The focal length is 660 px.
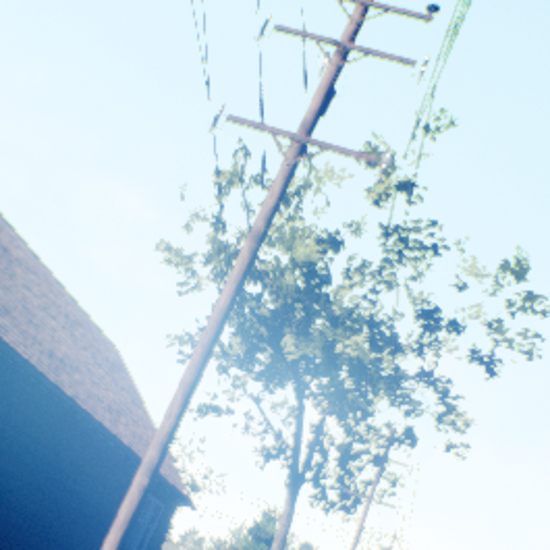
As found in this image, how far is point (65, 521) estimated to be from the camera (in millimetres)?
15117

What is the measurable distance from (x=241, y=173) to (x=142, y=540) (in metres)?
16.1

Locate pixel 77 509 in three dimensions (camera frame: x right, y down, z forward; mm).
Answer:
(-4920, 5867, 15534)

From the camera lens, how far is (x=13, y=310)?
44.6 feet

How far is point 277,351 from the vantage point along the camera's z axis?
31956mm

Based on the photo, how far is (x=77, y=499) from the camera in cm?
1544

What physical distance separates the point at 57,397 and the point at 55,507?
3178 millimetres

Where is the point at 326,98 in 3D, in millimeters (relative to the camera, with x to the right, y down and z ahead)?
(656, -2278, 9444)

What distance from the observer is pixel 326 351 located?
27309mm

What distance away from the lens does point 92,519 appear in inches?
640

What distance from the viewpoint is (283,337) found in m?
30.1

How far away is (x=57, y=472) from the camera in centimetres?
1443

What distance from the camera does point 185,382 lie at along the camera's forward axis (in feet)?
24.3

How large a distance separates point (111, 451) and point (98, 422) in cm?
165

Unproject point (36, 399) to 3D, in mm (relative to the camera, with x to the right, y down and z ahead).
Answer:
(-4983, 2640, 13267)
